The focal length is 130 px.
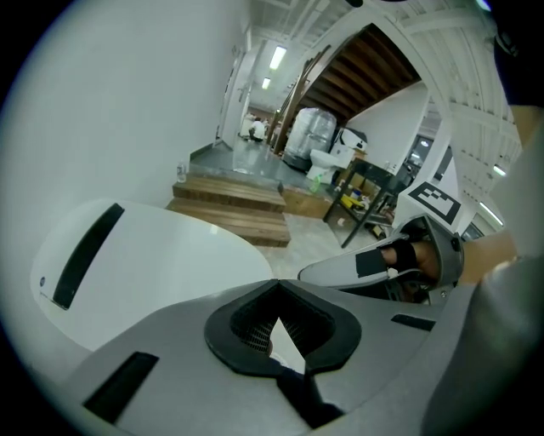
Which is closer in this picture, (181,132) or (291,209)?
(181,132)

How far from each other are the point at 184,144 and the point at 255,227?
95.2 centimetres

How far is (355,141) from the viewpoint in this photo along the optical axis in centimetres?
184.5

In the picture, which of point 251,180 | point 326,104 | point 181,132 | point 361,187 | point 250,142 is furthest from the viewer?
point 250,142

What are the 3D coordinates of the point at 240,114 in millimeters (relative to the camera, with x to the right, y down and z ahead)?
(-608, -1738, 1795)

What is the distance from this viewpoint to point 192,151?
1.088m

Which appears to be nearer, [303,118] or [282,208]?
[282,208]

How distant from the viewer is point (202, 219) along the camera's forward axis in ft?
2.818

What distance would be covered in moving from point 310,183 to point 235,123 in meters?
1.688

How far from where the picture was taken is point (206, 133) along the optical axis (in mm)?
1305

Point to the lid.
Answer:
(161,255)

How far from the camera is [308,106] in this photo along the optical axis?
7.329 ft

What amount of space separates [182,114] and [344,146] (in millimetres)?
2062

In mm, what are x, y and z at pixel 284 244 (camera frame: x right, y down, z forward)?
(65, 218, 1007)

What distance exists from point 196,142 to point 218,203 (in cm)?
75.6

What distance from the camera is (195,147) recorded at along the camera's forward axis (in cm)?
112.2

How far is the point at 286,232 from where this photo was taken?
3.417ft

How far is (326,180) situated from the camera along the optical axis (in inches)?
77.92
